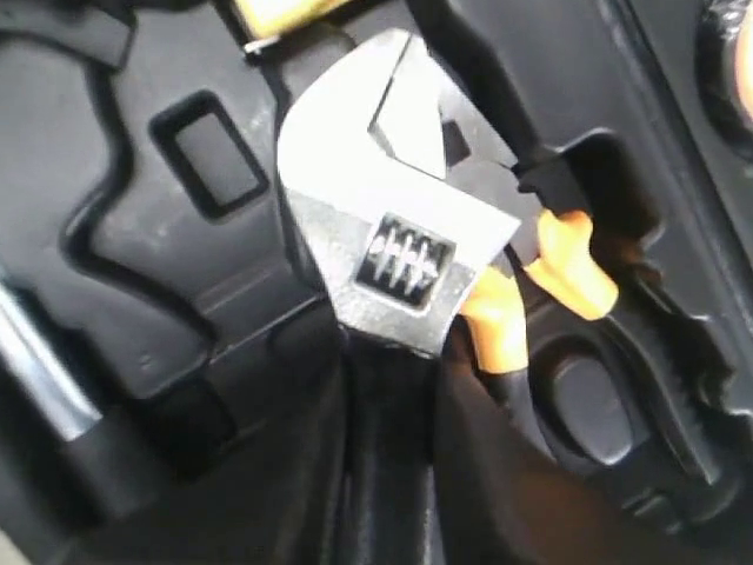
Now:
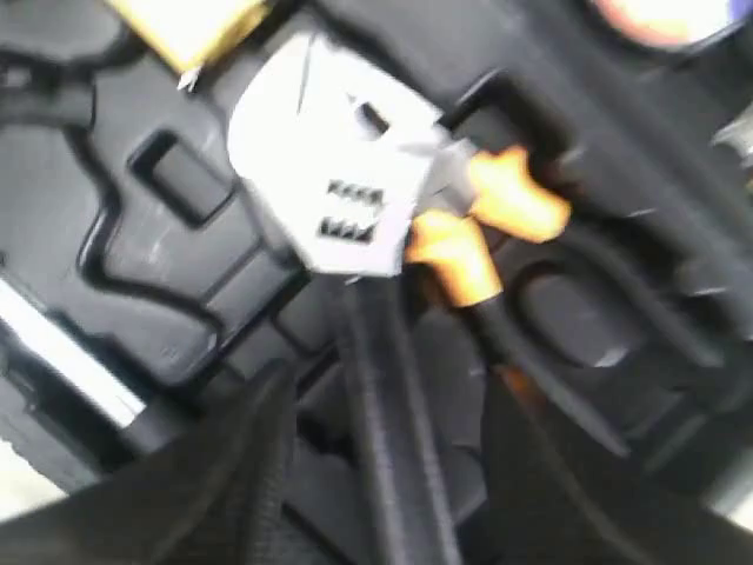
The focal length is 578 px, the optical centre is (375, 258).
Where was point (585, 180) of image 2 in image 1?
[651, 268]
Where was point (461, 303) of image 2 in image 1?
[489, 367]
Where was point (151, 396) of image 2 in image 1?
[108, 406]
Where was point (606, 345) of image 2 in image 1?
[615, 442]
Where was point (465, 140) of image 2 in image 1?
[532, 194]
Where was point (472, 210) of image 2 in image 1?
[527, 268]
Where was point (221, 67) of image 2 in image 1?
[299, 38]
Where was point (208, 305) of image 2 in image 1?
[206, 312]
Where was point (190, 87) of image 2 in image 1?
[256, 53]
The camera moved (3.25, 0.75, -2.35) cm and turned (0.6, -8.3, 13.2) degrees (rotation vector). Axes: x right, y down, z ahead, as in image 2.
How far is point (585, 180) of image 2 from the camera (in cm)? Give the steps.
Same point in image 1: (651, 268)
Lens distortion: small
With the camera's turn undone = (651, 268) rotated by (-0.6, 8.3, -13.2) degrees = (757, 196)
Shift in x = 757 - 585 = 172 px
Pixels from centre = 757 - 375 = 382 px
Depth = (focal length * move right - pixels from centre * move ahead) / shift = (578 * 3.25 - 382 * (-2.35)) / 172 = (1878.5 - (-897.7)) / 172 = 2776.2 / 172 = 16.1 cm
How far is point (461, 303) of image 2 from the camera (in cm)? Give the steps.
Same point in image 1: (489, 367)
Lens distortion: small
With the camera's turn undone = (489, 367) rotated by (-0.6, 8.3, -13.2) degrees = (603, 338)
Shift in x = 603 - 461 = 142 px
Pixels from centre = 603 - 375 = 228 px
Depth = (focal length * move right - pixels from centre * move ahead) / shift = (578 * 3.25 - 228 * (-2.35)) / 142 = (1878.5 - (-535.8)) / 142 = 2414.3 / 142 = 17.0 cm
